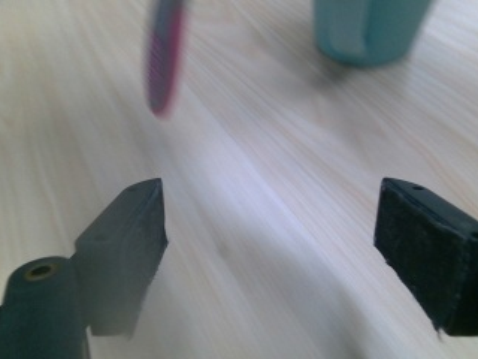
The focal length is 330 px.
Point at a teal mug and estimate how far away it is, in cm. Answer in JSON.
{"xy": [353, 27], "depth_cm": 16.1}
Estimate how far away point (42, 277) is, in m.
0.062
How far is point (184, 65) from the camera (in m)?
0.242
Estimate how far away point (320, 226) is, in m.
0.156
